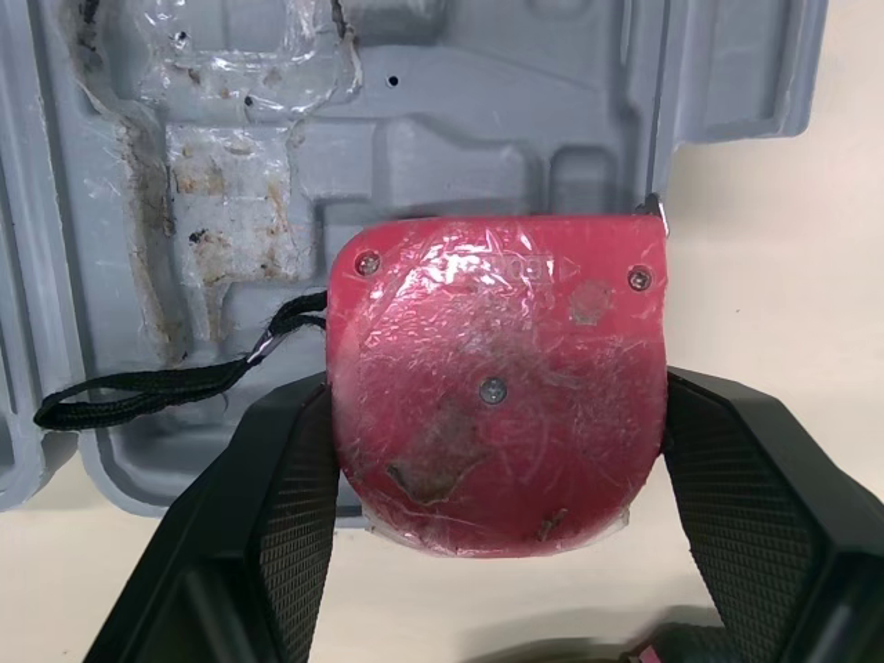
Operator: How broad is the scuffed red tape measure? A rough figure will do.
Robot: Roughly 56 millimetres.
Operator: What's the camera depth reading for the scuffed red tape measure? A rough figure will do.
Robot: Roughly 90 millimetres.
